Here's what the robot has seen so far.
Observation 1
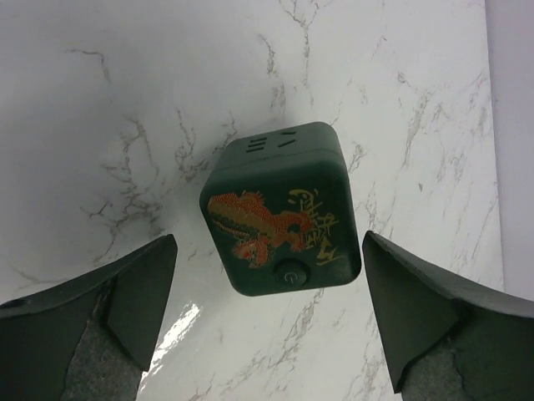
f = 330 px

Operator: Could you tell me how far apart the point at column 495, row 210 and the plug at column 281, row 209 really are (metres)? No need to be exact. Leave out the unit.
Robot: 0.50
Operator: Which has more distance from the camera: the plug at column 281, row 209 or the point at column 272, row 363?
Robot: point at column 272, row 363
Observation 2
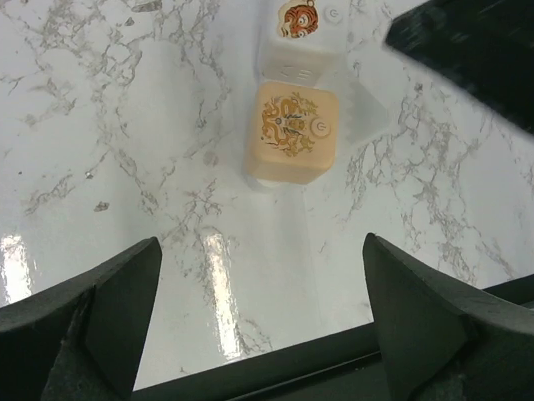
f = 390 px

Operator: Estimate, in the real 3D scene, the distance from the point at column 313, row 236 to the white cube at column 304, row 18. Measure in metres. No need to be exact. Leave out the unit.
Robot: 0.18
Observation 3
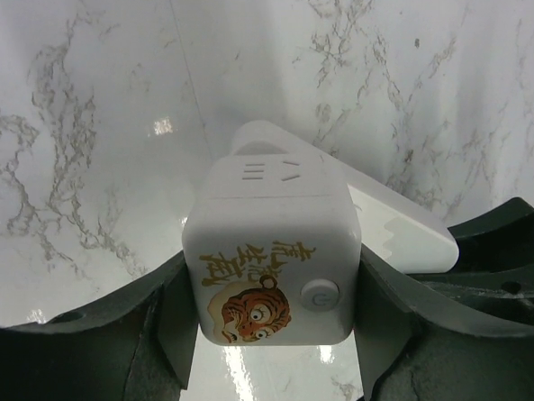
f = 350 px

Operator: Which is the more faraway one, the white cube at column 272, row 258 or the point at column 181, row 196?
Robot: point at column 181, row 196
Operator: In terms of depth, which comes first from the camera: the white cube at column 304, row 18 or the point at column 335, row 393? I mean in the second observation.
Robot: white cube at column 304, row 18
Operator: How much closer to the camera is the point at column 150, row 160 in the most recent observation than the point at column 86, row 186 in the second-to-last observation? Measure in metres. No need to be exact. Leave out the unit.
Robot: 0.11
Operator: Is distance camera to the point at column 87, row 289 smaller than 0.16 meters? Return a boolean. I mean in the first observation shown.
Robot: True
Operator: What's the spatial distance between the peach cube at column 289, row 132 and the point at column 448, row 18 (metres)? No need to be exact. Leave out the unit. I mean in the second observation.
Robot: 0.12
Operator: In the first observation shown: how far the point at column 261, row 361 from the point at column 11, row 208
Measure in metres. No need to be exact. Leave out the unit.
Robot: 0.17
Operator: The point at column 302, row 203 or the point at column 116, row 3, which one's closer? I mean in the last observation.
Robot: point at column 302, row 203
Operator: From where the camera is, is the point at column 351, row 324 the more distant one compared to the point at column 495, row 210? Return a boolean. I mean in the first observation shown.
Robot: False
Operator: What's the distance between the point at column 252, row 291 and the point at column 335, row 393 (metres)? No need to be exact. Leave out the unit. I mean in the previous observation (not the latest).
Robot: 0.12
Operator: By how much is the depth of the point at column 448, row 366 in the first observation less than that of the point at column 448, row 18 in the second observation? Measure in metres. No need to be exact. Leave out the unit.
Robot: 0.07
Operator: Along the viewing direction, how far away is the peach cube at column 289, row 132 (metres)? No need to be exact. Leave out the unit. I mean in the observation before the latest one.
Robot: 0.26
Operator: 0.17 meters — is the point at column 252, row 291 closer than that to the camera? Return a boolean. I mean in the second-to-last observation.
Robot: False
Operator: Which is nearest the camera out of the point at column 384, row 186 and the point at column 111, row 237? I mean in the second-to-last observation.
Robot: point at column 111, row 237
